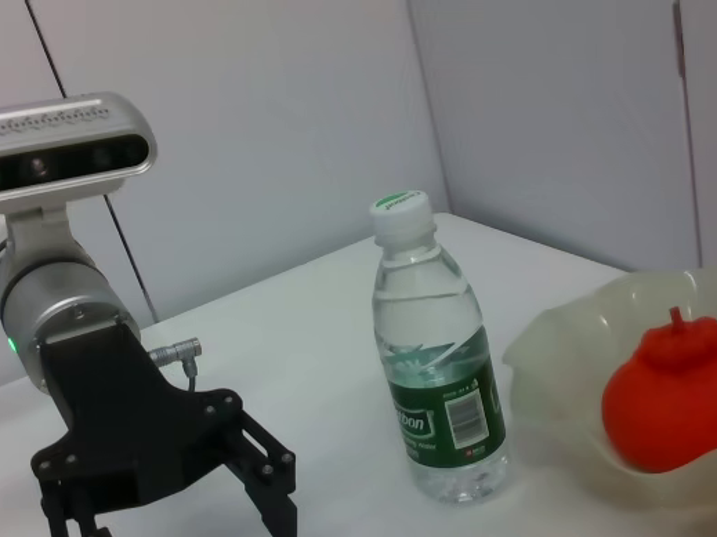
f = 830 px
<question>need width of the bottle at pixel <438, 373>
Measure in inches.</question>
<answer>2.4 inches</answer>
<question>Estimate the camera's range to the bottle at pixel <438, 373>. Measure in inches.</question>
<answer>17.6 inches</answer>
